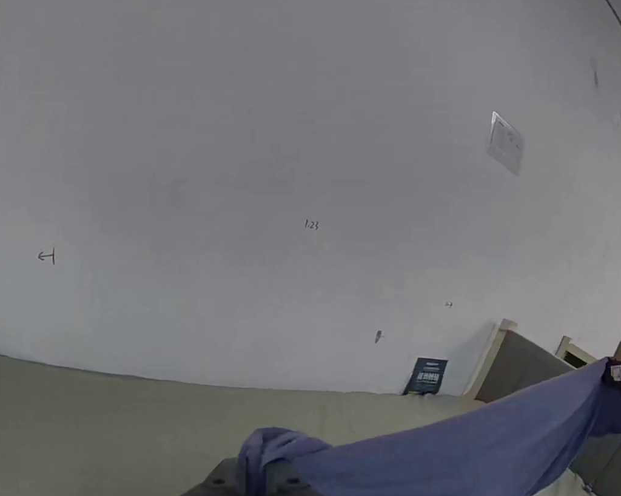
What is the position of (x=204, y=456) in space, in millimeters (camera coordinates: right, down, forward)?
(-195, 391, 541)

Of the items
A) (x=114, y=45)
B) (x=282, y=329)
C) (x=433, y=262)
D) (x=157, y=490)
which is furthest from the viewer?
(x=433, y=262)

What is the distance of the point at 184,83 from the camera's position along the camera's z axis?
2.352 feet

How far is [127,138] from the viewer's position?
2.263 ft

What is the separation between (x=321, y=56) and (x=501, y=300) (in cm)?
113.1

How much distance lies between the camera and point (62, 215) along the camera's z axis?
2.150ft

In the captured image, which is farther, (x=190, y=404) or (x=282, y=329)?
(x=282, y=329)

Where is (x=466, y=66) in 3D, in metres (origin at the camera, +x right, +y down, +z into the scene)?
(0.532, -0.628, 1.015)

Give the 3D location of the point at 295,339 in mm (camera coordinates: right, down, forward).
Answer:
(-40, 257, 947)

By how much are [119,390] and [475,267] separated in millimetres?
1209

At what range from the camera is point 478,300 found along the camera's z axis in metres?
1.241

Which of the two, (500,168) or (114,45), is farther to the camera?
(500,168)

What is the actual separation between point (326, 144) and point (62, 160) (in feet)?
2.096

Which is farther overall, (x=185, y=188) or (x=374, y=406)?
(x=374, y=406)

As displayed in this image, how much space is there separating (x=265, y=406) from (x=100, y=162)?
0.716m

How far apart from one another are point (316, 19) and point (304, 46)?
9.8 centimetres

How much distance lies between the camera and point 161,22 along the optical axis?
66.3 centimetres

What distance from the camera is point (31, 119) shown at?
23.00 inches

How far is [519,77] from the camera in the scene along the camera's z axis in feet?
3.695

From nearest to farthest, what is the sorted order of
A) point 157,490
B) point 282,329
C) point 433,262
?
point 157,490 < point 282,329 < point 433,262

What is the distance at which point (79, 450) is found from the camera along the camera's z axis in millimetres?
429

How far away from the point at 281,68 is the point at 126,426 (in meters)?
0.888

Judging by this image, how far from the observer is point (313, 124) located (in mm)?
857
